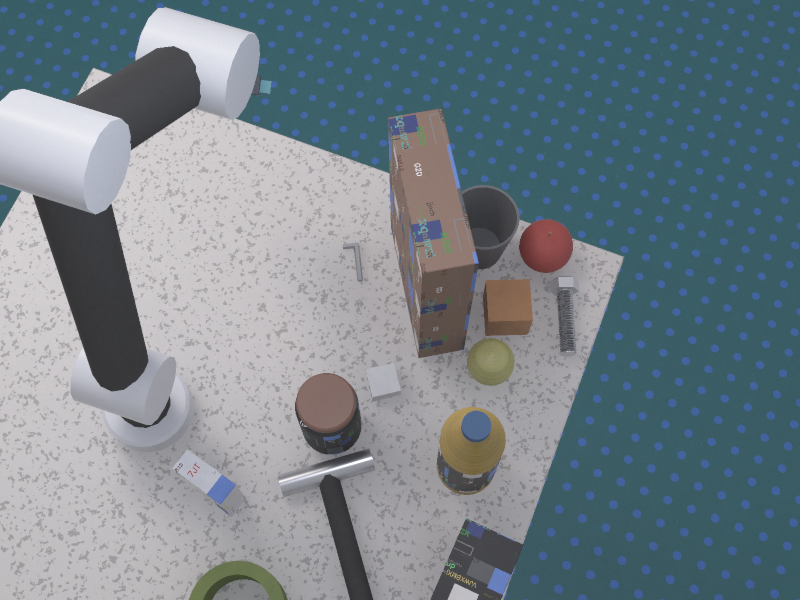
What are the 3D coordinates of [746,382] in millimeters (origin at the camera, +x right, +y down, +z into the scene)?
(735, 175, 2271)

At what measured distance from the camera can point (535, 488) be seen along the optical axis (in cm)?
124.9

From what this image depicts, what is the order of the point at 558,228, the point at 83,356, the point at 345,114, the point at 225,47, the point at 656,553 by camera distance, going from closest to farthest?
the point at 225,47
the point at 83,356
the point at 558,228
the point at 656,553
the point at 345,114

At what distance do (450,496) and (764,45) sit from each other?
1.766 metres

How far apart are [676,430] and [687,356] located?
0.546ft

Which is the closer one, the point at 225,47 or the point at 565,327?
the point at 225,47

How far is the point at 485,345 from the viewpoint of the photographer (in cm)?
125.6

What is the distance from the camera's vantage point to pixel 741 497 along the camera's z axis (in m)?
2.185

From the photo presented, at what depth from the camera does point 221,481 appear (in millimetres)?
1170

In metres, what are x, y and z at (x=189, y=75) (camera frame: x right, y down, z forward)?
(-0.179, -0.191, 0.911)

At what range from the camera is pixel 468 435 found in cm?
107.3

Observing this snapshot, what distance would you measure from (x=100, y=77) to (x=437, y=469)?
2.297ft

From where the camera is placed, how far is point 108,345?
1044 millimetres

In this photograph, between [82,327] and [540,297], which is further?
[540,297]

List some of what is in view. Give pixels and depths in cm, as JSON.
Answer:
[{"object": "box", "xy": [431, 232], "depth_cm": 106.3}, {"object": "block", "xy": [383, 382], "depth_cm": 127.6}]

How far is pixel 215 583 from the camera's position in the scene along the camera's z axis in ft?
3.836

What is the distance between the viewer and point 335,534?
1.209 metres

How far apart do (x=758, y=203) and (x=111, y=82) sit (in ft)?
6.124
